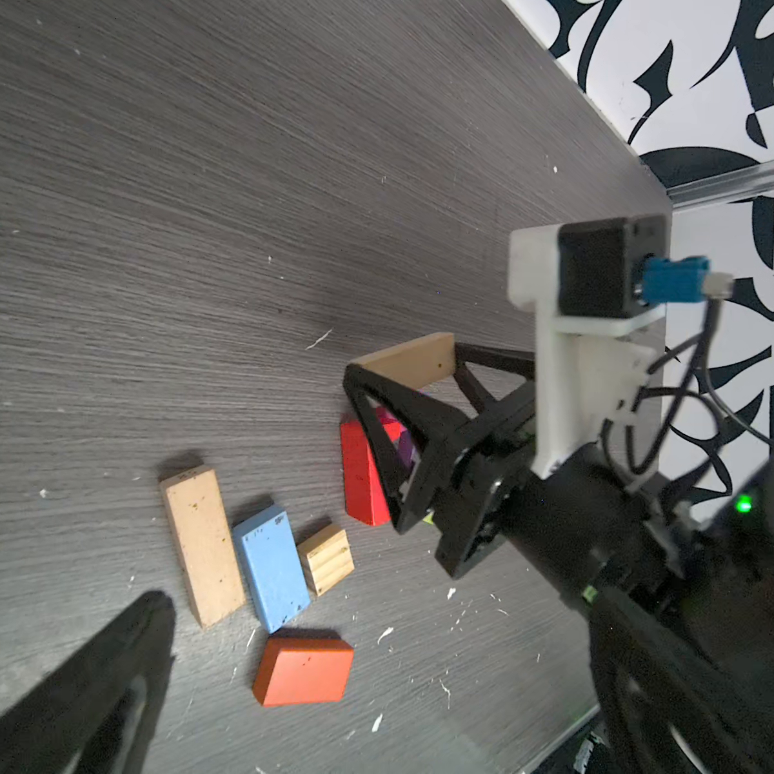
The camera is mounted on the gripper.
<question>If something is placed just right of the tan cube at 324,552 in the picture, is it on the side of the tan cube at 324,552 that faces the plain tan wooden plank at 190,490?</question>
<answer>No.</answer>
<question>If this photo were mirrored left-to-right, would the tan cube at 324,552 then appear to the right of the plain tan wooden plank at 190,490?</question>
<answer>No.</answer>
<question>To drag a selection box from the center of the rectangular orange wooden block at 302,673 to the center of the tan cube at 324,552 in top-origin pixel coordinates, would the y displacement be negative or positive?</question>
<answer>Negative.</answer>
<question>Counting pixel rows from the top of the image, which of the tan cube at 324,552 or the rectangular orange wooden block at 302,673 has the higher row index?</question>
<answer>The rectangular orange wooden block.</answer>
